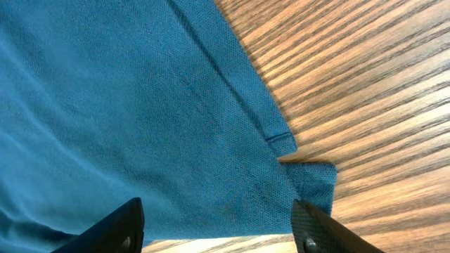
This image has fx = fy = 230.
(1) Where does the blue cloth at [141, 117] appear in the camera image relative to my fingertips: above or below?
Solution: above
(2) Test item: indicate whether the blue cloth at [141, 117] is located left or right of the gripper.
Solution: left
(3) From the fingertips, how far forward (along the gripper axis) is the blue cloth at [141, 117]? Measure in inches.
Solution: 2.4
